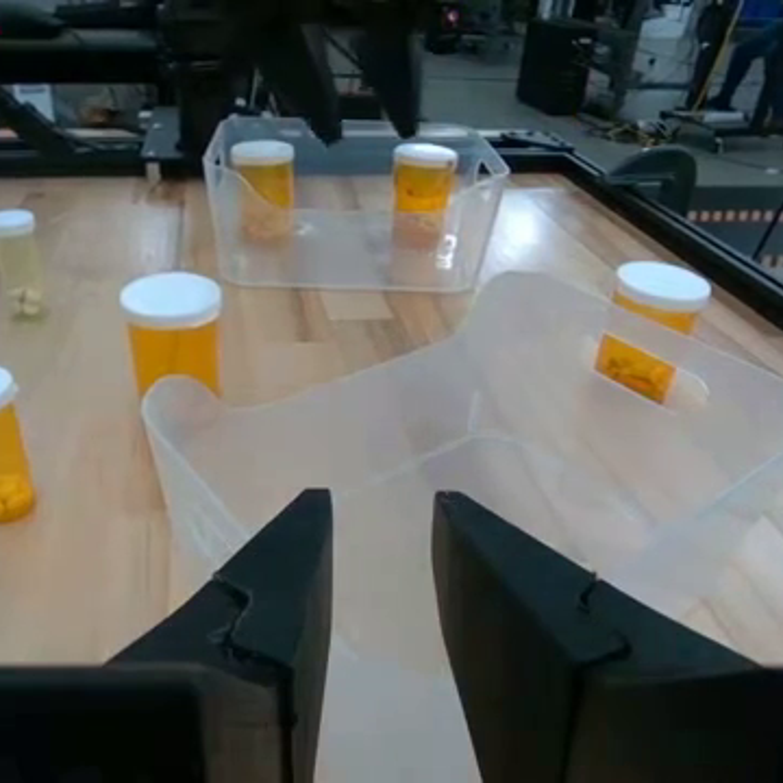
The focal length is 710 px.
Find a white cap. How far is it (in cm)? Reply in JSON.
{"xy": [170, 301], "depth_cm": 31.6}
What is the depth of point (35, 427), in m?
0.345
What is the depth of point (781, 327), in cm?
47.4
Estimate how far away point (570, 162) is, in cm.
74.8
